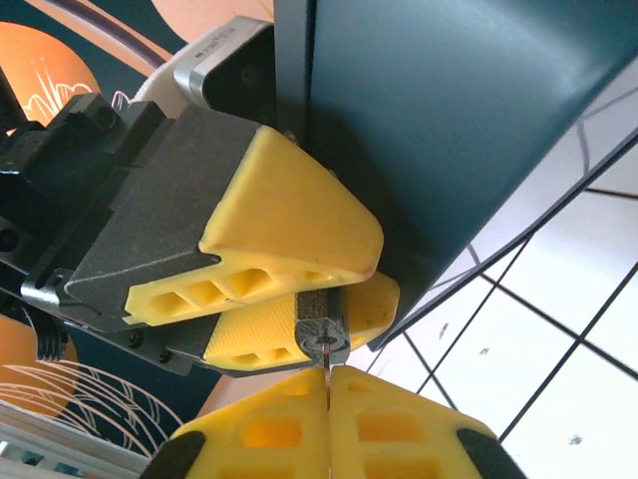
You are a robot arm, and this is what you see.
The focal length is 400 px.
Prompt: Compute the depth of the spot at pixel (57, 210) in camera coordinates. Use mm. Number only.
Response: 104

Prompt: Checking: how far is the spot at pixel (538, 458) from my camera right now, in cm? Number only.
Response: 23.2

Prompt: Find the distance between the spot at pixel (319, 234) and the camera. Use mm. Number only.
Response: 84

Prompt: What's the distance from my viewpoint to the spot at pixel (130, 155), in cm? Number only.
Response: 11.4

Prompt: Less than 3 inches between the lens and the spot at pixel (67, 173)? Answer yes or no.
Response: No

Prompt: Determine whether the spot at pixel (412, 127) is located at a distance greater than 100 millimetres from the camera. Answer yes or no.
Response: No

